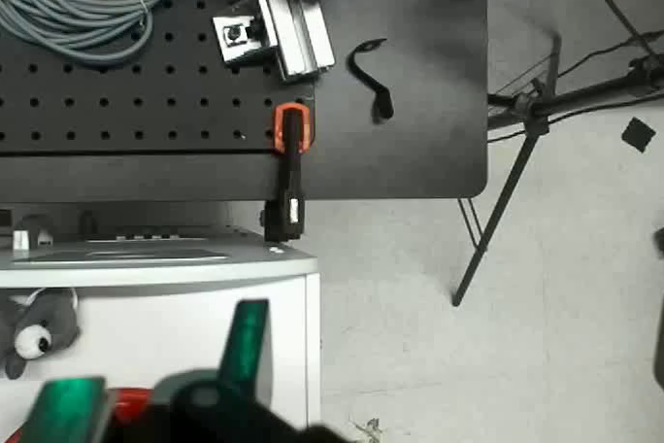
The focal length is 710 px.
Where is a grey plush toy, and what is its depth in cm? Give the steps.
Position in the image: (23, 332)
Edge pixels: (20, 303), (20, 375)
Apparent size = 375 - 303 = 72 px
Real size: about 4.1 cm
Depth = focal length * real size / apparent size = 710 * 4.1 / 72 = 40.4 cm
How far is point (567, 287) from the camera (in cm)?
137.5
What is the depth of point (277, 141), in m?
0.56
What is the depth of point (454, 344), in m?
1.35
